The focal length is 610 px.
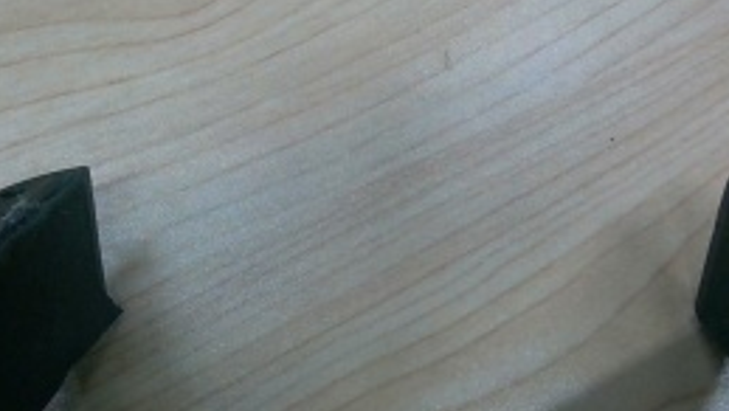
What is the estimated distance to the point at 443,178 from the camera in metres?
0.105

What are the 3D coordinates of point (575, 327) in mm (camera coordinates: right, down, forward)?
(33, 19, 97)

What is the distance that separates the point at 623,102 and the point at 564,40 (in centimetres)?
1.6

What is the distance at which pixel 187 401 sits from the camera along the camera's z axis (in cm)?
9.1

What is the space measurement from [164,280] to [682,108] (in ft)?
0.314

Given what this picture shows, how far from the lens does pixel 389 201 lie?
0.103 meters

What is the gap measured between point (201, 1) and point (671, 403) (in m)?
0.107

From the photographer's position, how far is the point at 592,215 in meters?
0.104

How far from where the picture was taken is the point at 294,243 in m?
0.100

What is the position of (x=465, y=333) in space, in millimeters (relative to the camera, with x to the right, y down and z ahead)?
(15, 20, 96)

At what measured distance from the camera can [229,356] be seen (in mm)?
93

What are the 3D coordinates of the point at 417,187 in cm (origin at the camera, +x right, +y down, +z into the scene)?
(0.9, -0.3, 10.4)

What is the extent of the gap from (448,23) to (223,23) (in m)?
0.043

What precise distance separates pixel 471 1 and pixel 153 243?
75 mm

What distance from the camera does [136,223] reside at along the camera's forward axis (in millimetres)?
100

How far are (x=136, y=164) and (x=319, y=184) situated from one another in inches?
1.25

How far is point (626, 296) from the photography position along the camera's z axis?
0.324 feet

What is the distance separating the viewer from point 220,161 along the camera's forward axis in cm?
10.5
